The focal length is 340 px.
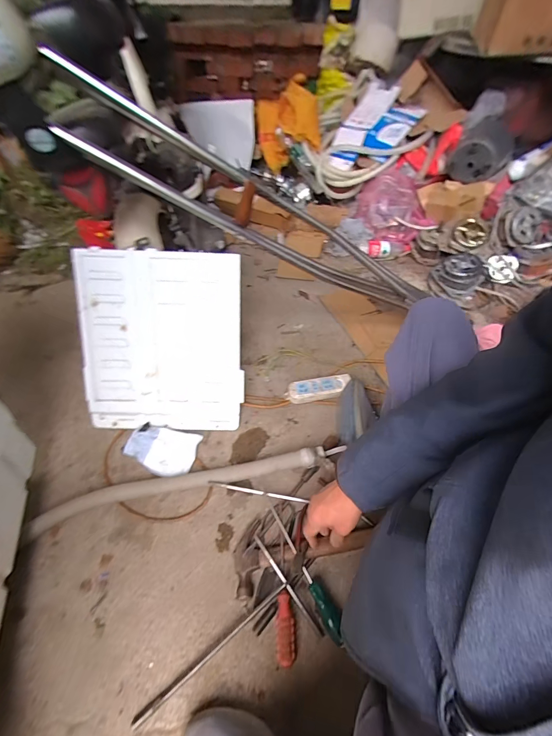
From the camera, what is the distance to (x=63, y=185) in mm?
584

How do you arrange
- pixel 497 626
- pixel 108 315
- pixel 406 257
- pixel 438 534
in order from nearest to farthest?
pixel 497 626, pixel 438 534, pixel 108 315, pixel 406 257

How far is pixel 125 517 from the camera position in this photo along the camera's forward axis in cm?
68.8

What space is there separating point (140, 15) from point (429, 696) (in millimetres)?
1592

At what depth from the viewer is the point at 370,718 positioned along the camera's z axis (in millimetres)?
261

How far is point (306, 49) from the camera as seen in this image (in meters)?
1.385

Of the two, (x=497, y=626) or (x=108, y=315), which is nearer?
(x=497, y=626)

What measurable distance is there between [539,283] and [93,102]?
4.205 feet

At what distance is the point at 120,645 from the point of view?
55.9 centimetres

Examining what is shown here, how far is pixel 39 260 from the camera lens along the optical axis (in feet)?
4.135

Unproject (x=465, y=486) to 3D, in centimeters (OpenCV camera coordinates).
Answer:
(15.2, 9.6, 27.1)

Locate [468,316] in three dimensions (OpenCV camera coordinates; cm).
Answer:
(61.6, -16.5, 107.4)

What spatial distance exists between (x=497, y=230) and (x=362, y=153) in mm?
589

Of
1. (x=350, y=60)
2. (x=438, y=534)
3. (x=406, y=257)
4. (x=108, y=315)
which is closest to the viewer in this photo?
(x=438, y=534)

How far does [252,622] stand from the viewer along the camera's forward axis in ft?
1.859

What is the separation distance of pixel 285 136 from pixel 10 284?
1.176m

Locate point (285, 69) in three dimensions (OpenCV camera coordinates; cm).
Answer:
(4.3, -131.6, 148.3)

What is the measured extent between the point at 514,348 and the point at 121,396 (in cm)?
76.1

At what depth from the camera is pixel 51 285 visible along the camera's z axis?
1.158 m

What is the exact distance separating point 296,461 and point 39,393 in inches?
28.38

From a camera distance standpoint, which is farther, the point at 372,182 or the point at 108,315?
the point at 372,182

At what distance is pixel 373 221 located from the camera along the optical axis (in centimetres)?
127.0

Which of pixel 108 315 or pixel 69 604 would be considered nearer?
pixel 69 604
